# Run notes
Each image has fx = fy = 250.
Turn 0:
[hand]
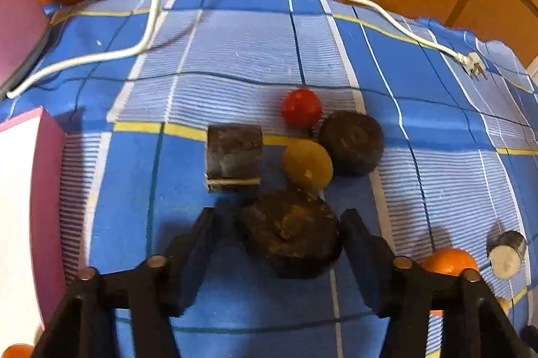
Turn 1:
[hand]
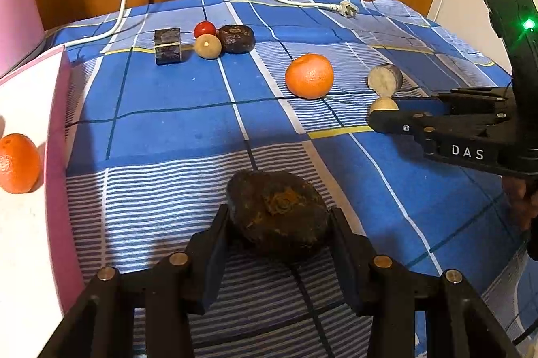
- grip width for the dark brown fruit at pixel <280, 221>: 0.044 m.
